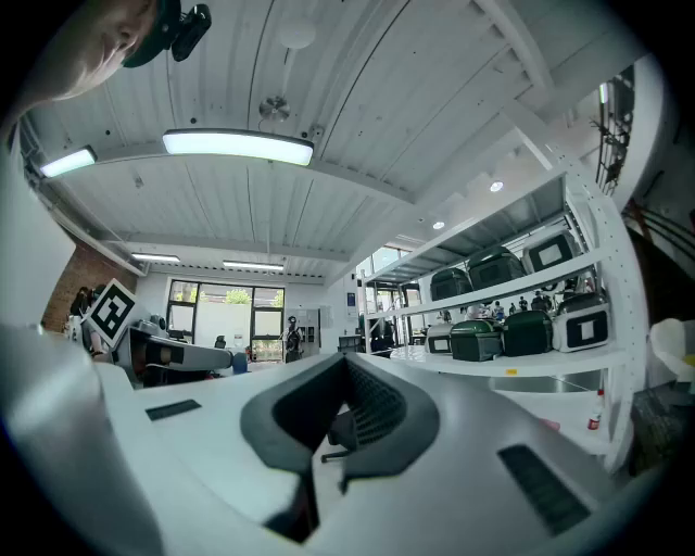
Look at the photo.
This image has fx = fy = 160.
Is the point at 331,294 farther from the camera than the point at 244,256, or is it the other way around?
The point at 331,294.
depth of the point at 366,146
1.30 m.
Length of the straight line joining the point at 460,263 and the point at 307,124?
1.84 m.
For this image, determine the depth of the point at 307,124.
1.06 m.
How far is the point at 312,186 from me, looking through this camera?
1.75 m.
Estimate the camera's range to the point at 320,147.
1.29 m.
